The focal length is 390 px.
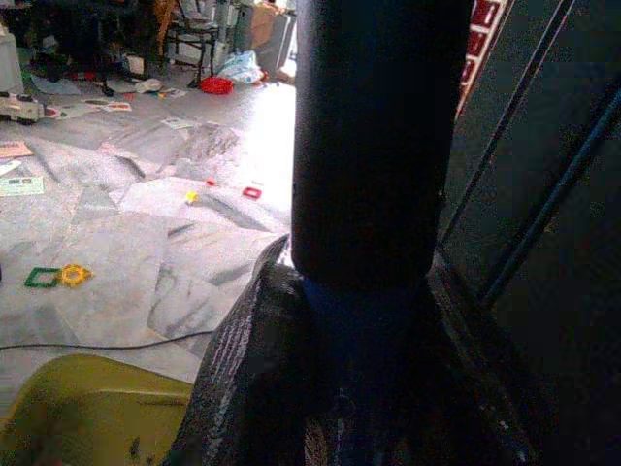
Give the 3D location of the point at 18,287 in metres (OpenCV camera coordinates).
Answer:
(-0.753, 0.155, 1.026)

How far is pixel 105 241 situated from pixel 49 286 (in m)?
0.229

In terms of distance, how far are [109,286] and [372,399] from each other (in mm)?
1177

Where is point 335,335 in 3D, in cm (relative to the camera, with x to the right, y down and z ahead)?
(0.4, 1.8, 6.5)

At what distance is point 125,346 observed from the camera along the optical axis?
955 millimetres

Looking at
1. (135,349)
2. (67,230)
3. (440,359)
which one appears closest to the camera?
(440,359)

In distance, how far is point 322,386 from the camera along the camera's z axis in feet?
0.232

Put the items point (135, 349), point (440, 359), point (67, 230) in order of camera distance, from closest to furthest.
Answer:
point (440, 359), point (135, 349), point (67, 230)

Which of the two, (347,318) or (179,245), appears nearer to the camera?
(347,318)

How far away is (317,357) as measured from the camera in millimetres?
68

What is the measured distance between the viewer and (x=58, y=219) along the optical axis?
127.5cm

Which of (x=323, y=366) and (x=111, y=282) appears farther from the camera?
(x=111, y=282)

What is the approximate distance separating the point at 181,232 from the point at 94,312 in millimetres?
415

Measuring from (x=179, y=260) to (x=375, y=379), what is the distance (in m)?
1.246

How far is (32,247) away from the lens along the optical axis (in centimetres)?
115.5

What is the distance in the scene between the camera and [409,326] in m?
0.066

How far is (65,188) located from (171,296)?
0.667 metres

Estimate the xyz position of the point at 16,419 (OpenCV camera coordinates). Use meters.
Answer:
(-0.371, 0.243, 0.506)

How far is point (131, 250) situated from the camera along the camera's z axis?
1229 millimetres

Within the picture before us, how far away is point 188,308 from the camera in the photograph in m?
1.092

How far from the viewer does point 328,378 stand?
69mm

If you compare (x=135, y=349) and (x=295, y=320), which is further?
(x=135, y=349)
